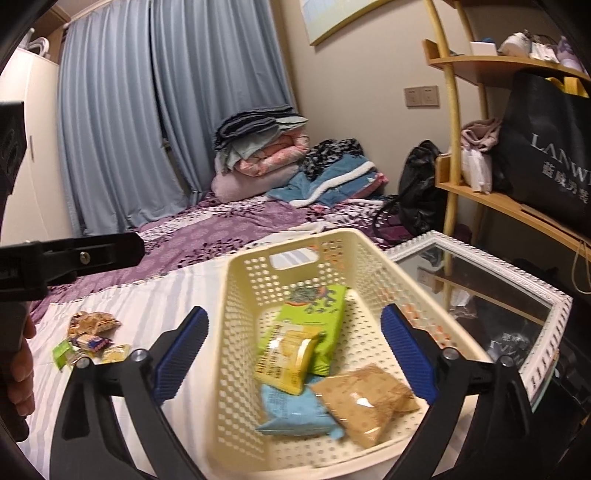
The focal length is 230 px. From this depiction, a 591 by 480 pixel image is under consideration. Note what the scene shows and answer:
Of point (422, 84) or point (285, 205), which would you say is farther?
point (285, 205)

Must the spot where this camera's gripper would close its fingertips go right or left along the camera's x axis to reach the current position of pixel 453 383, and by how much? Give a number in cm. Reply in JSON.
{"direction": "right", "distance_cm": 5.0}

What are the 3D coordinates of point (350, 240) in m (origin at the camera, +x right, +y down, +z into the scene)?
(0.082, -0.004, 0.327)

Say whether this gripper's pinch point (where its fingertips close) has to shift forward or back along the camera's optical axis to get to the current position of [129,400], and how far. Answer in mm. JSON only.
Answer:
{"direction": "back", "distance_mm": 88}

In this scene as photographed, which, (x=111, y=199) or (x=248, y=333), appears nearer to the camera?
(x=248, y=333)

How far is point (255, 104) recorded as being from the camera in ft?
4.847

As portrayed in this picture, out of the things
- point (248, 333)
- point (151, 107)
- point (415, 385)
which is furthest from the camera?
point (151, 107)

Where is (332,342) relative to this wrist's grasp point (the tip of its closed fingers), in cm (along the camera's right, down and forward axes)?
(3.8, 6.6, 9.0)

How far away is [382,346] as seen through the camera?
0.247 metres

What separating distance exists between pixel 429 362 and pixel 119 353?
1.426 ft

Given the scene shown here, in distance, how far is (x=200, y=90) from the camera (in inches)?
49.69

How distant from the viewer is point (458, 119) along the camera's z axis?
0.354 metres

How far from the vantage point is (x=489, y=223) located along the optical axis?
0.568 meters

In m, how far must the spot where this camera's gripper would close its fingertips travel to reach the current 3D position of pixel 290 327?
0.120

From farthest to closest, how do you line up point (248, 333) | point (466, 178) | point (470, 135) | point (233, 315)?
point (466, 178) → point (470, 135) → point (248, 333) → point (233, 315)

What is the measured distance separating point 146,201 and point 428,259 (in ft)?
5.341

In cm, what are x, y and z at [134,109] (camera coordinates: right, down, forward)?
(-106.7, -89.6, 103.4)

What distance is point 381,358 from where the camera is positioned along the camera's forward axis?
23.1 centimetres

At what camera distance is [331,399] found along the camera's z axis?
0.518ft

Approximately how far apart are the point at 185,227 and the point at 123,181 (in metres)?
0.689

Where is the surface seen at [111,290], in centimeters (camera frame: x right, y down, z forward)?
(-68.9, 17.6, 63.8)

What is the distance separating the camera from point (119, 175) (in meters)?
1.156

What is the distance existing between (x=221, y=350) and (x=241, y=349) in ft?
0.171

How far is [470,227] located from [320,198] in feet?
2.225

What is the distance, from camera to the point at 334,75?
3.474 ft

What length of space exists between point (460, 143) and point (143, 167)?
1640 millimetres

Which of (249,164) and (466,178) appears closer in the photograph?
(466,178)
